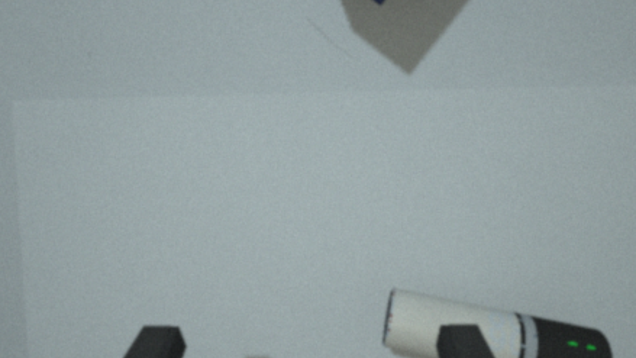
Left or right: which way must the jaws travel to line up with the battery? Right.
Left or right: which way must the jaws travel to line up with pixel (499,289)? Right.
Report the distance pixel (499,289) lies ahead of the fingertips along the gripper's heading. 1.1 inches.
Give the along-axis distance from the fingertip plane to the battery. 0.3 inches.
